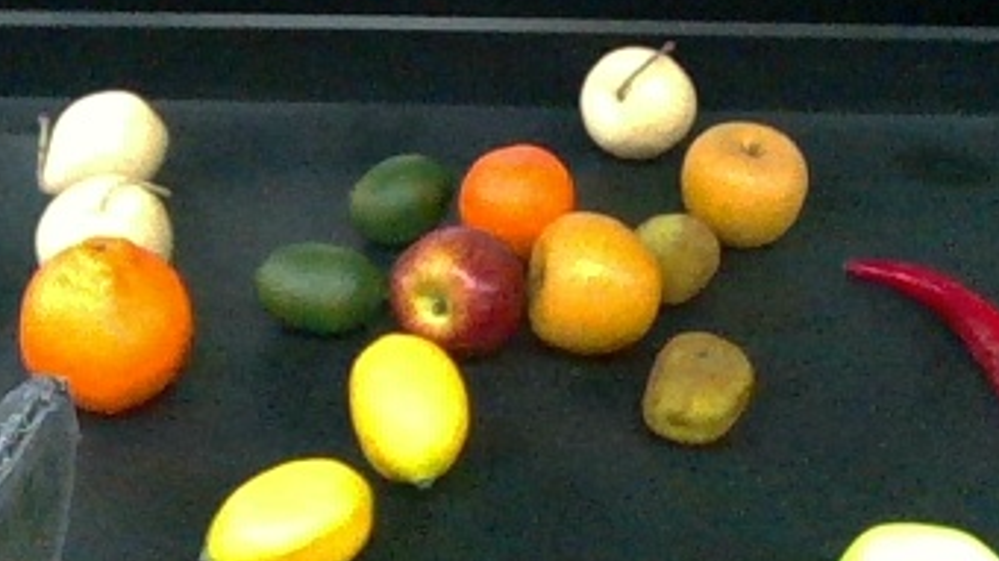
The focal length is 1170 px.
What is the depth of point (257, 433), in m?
0.68
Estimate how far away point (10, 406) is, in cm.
9.3
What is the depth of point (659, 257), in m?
0.78
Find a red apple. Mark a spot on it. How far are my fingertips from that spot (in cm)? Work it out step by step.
Where the fingertips would meet: pixel (539, 424), depth ≈ 10.0 cm
Red apple: pixel (459, 289), depth ≈ 70.0 cm
Forward = object depth - fingertip depth = 70.0 - 10.0 = 60.0 cm
Right of the fingertips ≈ -0.1 cm
Down from the fingertips ≈ 5.4 cm
Distance = √(forward² + right² + down²) = √(60.0² + (-0.1)² + 5.4²) = 60.2 cm
